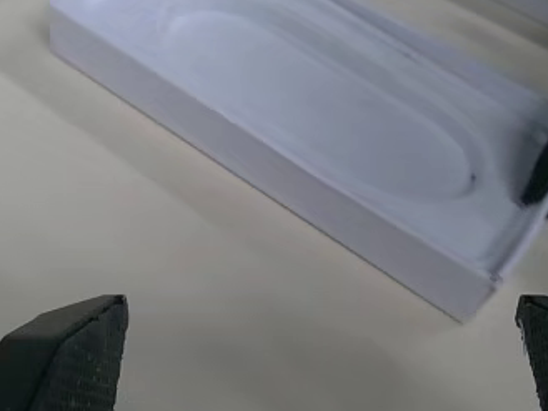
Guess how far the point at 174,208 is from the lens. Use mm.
195
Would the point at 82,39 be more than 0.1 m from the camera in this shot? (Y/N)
Y
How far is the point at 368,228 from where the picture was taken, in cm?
19.1
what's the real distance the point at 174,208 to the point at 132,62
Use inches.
2.1
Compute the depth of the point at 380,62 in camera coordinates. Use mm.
250
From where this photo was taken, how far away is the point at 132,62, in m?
0.215
